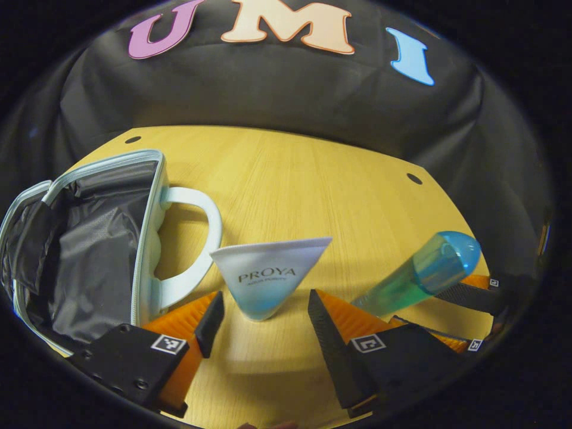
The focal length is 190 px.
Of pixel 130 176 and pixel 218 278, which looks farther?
pixel 130 176

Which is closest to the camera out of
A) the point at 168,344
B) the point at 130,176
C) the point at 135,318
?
the point at 168,344

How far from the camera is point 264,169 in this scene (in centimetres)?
33.7

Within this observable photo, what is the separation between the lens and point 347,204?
297 millimetres

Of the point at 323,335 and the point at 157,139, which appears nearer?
the point at 323,335

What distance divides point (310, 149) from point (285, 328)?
42.4 cm

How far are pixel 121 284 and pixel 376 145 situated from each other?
0.68m

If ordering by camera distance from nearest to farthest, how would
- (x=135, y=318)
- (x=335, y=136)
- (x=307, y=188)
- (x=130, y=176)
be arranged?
(x=135, y=318) → (x=130, y=176) → (x=307, y=188) → (x=335, y=136)

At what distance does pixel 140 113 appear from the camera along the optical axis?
0.43 m

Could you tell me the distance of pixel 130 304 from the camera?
114 millimetres

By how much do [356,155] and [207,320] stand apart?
0.51 meters

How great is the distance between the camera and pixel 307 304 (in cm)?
16.9

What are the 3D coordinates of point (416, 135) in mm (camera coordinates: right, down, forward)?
(428, -287, 459)

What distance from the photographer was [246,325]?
143 millimetres

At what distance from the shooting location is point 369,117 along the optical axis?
44.8 cm

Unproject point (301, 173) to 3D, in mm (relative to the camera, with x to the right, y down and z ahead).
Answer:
(30, -86, 346)

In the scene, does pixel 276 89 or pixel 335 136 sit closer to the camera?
pixel 276 89

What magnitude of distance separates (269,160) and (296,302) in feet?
0.98

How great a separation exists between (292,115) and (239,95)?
0.16 metres

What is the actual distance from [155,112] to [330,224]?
658 millimetres

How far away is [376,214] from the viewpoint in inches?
11.51

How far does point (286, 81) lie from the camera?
1.259ft

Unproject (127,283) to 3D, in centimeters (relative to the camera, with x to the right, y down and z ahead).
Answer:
(-15.5, 7.9, 12.8)
